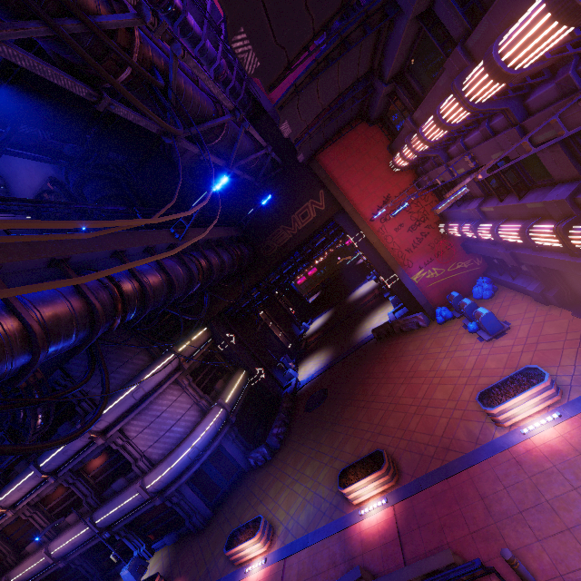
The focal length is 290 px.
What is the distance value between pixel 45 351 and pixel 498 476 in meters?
12.1

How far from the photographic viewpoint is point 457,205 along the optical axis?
14469 millimetres

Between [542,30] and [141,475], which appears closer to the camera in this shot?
[542,30]

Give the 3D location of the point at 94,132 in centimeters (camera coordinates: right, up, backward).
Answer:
(-906, 729, -1345)

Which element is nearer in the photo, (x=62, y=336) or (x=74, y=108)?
(x=62, y=336)

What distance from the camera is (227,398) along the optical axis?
1988 cm

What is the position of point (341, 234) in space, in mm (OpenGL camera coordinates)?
(4411, 4802, -24984)

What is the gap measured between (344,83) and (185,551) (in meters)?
24.6

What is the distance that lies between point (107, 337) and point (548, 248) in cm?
2165

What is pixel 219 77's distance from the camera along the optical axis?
13773 mm

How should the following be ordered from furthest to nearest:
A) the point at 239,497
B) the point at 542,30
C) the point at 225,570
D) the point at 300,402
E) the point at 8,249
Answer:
1. the point at 300,402
2. the point at 239,497
3. the point at 225,570
4. the point at 8,249
5. the point at 542,30

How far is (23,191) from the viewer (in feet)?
86.0

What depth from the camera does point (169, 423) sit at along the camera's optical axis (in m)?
17.3

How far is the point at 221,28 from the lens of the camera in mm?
12570

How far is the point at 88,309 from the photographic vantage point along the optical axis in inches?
276

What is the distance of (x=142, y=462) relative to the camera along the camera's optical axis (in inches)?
655

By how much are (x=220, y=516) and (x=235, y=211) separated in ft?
63.5

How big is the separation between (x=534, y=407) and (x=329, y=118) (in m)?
13.6

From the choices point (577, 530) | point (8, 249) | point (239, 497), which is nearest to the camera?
point (8, 249)

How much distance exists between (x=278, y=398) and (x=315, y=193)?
16432mm

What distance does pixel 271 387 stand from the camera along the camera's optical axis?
25.0m

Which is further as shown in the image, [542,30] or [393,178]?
[393,178]

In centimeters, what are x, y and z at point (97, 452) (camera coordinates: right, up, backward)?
(-1165, -979, -1755)
